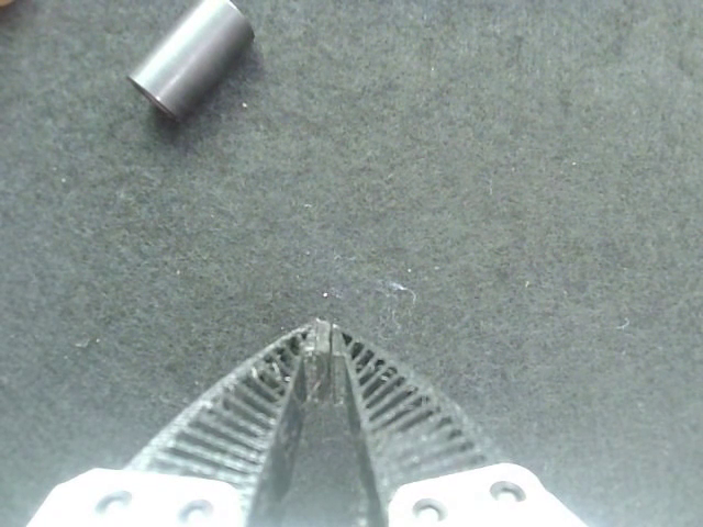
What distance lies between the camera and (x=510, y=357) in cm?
13.9

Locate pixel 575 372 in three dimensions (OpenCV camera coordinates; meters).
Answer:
(0.059, 0.030, 0.138)

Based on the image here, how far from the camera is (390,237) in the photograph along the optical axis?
14.4cm

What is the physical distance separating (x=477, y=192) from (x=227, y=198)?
0.073 metres

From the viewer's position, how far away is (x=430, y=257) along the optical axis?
14.3 centimetres

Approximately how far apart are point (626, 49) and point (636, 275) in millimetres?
67

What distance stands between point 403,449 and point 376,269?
6.3 centimetres

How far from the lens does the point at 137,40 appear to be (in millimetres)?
151

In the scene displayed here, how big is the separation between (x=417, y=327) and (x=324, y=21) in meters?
0.097

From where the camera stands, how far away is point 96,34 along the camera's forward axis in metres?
0.151

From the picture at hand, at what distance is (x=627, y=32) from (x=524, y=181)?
0.183 ft

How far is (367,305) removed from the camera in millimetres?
142

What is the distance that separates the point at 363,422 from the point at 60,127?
0.127m

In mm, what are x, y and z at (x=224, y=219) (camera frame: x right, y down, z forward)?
(-41, -13, 145)

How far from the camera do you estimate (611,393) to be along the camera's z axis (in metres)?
0.137

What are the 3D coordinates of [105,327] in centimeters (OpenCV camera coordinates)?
(-7.4, 1.8, 14.2)

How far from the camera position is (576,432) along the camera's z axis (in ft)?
0.449

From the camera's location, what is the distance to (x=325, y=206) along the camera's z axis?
0.145 meters
